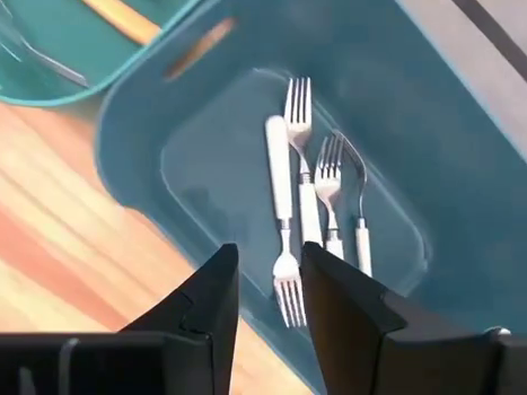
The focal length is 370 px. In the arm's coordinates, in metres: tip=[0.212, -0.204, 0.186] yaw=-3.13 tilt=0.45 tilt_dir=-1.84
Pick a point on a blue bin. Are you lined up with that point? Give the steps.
Blue bin: at (481, 253)
Where the gripper would land: (219, 234)
Gap right in the image ≈ 0.191 m
Gap up in the image ≈ -0.013 m
Image right, in the arm's axes = (cos(yaw), sin(yaw)) = (cos(-3.13), sin(-3.13)) = (-1.000, -0.012)
Image up, in the arm's axes = (-sin(yaw), cos(yaw)) = (0.012, -1.000)
Move = gap right × image right + gap up × image up = 0.191 × (-1.000, -0.012) + (-0.013) × (0.012, -1.000) = (-0.191, 0.011) m
Goal = tip + move = (0.212, -0.204) + (-0.191, 0.011) = (0.021, -0.193) m
Distance to move = √((-0.191)² + 0.011²) = 0.191 m
Lined up (within 0.02 m)? 0.191 ≥ 0.02, so no
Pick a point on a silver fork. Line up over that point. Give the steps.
Silver fork: at (298, 106)
Where the gripper would land: (219, 234)
Gap right in the image ≈ 0.063 m
Gap up in the image ≈ 0.105 m
Image right, in the arm's axes = (cos(yaw), sin(yaw)) = (cos(-3.13), sin(-3.13)) = (-1.000, -0.012)
Image up, in the arm's axes = (-sin(yaw), cos(yaw)) = (0.012, -1.000)
Move = gap right × image right + gap up × image up = 0.063 × (-1.000, -0.012) + 0.105 × (0.012, -1.000) = (-0.062, -0.106) m
Goal = tip + move = (0.212, -0.204) + (-0.062, -0.106) = (0.150, -0.310) m
Distance to move = √((-0.062)² + (-0.106)²) = 0.123 m
Lined up already (within 0.02 m)? 0.123 ≥ 0.02, so no
